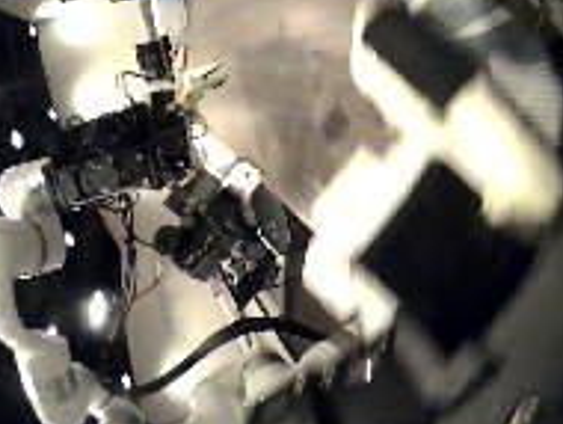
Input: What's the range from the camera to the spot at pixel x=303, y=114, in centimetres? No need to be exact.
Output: The z-distance from the camera to the spot at pixel x=303, y=114 is 33 centimetres.
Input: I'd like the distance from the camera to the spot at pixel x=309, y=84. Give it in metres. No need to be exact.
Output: The spot at pixel x=309, y=84 is at a depth of 0.29 metres.
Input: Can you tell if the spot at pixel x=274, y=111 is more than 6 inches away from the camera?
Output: yes
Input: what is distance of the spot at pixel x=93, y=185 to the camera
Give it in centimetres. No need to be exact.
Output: The estimated depth of the spot at pixel x=93, y=185 from the camera is 16 centimetres.
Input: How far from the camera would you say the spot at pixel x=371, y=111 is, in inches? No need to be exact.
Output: In camera coordinates, the spot at pixel x=371, y=111 has a depth of 9 inches.
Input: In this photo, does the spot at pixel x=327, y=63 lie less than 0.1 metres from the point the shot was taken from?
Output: no
